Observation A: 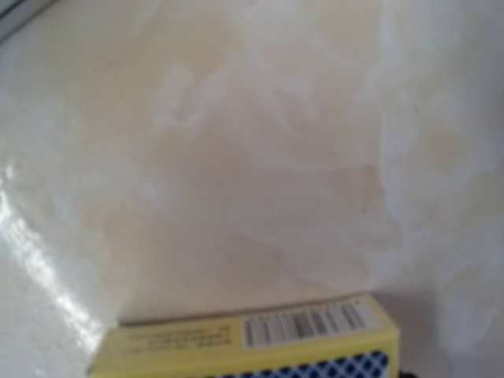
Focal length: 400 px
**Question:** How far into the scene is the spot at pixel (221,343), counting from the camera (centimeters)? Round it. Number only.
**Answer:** 8

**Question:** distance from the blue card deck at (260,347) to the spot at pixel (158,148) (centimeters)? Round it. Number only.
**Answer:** 5

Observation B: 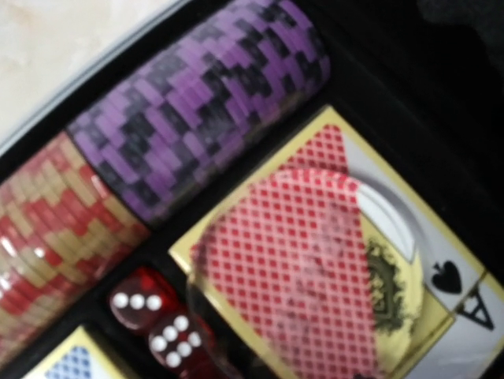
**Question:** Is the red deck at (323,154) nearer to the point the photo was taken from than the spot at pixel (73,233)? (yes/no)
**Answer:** no

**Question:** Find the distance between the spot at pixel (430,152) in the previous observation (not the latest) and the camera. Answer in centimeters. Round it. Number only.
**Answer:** 9

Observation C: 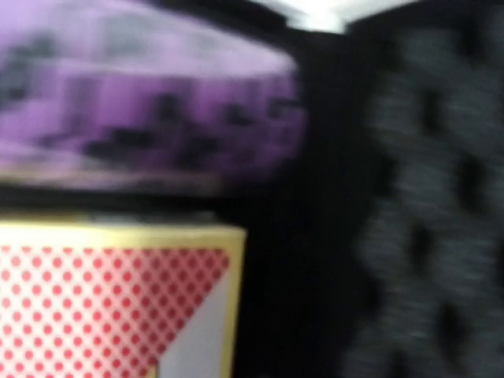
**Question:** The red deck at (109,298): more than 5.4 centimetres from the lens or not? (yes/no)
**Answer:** yes

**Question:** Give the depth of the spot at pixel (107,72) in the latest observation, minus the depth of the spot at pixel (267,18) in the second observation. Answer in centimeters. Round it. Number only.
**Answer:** -4

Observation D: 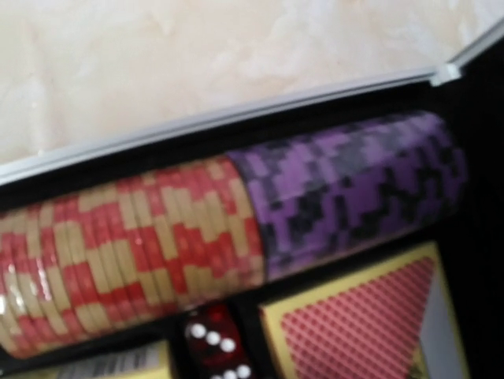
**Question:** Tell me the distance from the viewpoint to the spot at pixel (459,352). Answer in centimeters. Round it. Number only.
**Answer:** 13

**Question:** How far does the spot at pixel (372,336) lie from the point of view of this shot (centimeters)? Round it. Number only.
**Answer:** 12

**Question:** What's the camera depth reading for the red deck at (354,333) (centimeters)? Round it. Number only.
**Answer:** 12

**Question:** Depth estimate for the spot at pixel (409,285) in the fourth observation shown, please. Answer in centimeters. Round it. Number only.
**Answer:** 13

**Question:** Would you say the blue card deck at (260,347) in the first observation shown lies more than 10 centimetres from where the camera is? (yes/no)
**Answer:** no

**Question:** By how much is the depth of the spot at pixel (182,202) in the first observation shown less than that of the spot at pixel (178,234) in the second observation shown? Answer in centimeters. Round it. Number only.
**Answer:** 2

